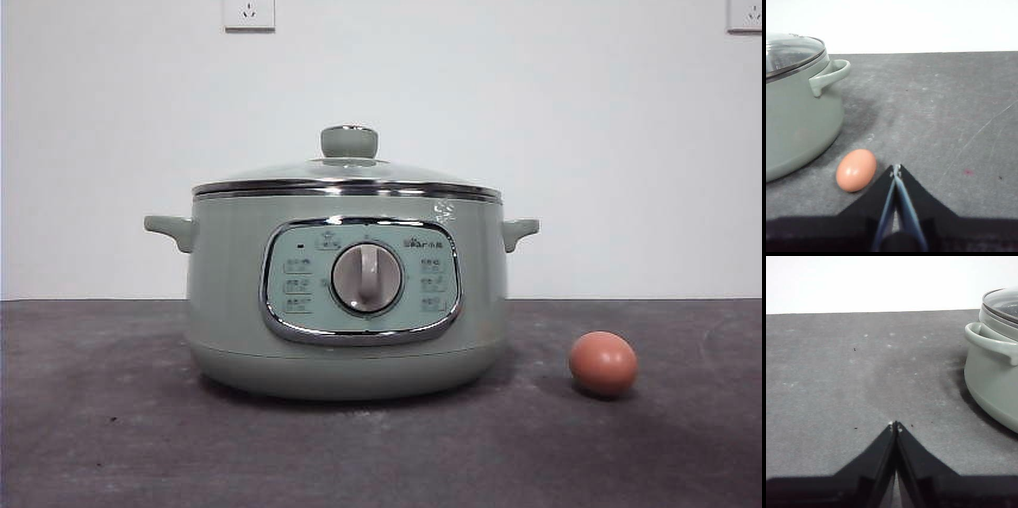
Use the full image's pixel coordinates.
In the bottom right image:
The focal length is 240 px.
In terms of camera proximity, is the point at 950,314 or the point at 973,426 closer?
the point at 973,426

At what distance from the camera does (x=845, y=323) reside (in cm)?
64.5

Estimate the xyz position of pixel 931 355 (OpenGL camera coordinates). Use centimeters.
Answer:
(8.2, 5.5, -48.8)

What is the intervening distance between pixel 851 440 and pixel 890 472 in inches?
7.19

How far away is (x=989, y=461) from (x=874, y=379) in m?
0.218

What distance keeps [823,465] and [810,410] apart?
9.9cm

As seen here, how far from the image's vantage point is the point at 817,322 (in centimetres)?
64.4

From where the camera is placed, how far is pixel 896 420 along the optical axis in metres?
0.317

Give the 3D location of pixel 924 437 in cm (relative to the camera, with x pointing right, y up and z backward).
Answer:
(4.0, -6.8, -29.2)

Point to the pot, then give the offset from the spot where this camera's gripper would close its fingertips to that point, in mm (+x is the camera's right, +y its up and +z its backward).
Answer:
(1017,382), offset (132, 26, -121)

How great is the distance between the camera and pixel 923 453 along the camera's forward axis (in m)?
0.094

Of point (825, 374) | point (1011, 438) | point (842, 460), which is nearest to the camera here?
point (842, 460)

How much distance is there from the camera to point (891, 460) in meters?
0.110

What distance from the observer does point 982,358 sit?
0.958 feet

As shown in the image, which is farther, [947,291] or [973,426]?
[947,291]

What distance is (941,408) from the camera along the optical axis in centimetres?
34.1

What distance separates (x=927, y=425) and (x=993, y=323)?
14.6 centimetres

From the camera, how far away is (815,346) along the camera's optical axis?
51.1 cm
